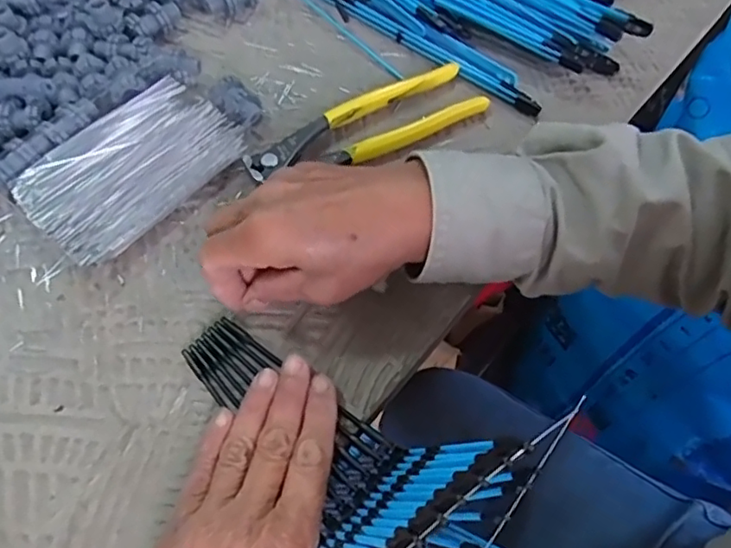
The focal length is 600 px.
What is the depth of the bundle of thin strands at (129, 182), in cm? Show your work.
Opposite edges: (44, 232), (209, 100)
Physical span across the line of sight ~ 13.3 cm
Apparent span = sqrt((209 - 44)**2 + (232 - 100)**2) = 211 px
Depth = focal length * physical span / apparent span = 600 * 13.3 / 211 = 37.8 cm
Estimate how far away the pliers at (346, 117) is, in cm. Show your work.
Opposite edges: (255, 182), (486, 96)
Physical span across the line of sight ~ 16.3 cm
Apparent span = sqrt((486 - 255)**2 + (182 - 96)**2) = 246 px
Depth = focal length * physical span / apparent span = 600 * 16.3 / 246 = 39.8 cm
